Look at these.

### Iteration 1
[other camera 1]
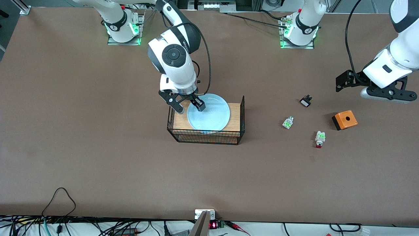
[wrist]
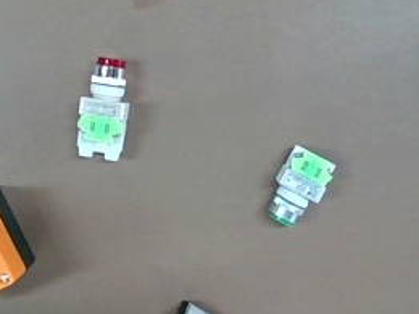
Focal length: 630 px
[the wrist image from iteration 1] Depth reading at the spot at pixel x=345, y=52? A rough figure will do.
approximately 528 mm

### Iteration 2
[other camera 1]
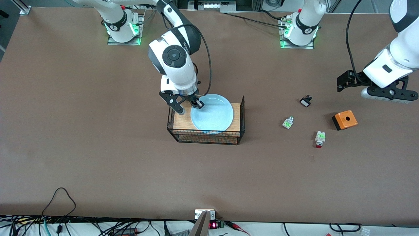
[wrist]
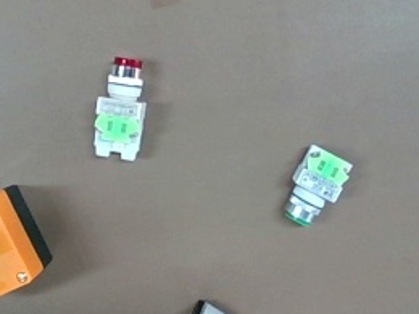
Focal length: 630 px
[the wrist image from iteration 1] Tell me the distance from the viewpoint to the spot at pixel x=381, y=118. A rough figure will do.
approximately 534 mm
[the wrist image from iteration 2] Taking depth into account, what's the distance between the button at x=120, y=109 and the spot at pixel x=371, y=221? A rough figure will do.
approximately 235 mm
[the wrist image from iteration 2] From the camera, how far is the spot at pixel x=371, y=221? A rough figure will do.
approximately 541 mm
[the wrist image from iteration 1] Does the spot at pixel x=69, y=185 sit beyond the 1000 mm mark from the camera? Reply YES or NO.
NO
